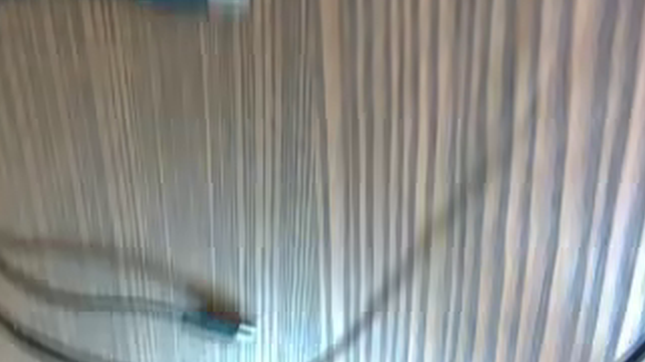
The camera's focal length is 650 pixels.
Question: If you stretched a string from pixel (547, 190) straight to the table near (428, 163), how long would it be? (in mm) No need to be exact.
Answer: 38

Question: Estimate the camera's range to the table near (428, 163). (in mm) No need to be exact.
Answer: 220

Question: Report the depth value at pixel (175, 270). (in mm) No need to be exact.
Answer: 238

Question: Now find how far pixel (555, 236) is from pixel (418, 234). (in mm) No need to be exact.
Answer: 43

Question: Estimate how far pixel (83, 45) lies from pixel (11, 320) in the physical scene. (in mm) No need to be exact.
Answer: 122

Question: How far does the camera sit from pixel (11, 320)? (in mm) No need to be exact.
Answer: 248

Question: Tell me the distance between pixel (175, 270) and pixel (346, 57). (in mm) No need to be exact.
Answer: 99

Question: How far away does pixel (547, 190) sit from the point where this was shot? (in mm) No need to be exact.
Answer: 224

